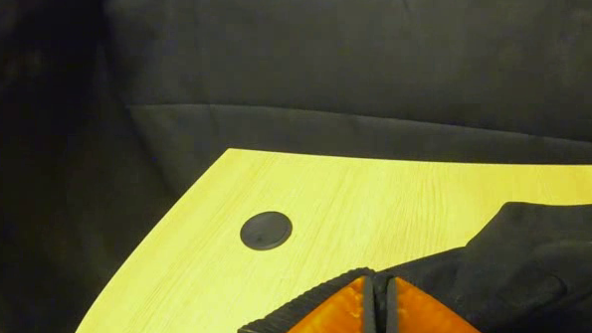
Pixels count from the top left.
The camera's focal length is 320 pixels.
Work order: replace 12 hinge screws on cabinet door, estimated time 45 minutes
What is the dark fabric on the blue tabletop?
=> The tabletop is light yellow rather than blue, and the dark fabric on it looks like a garment with a ribbed edge.
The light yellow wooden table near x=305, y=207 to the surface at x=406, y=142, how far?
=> Around 249 mm
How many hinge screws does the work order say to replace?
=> The work order says to replace 12 hinge screws.
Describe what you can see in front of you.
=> A dark piece of fabric with a ribbed edge lies on a light yellow wood-grain tabletop with a dark disc in it, with dark cloth behind the table and orange gripper fingers at the bottom.
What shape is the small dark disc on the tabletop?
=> Round
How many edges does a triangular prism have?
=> A triangular prism has nine edges.
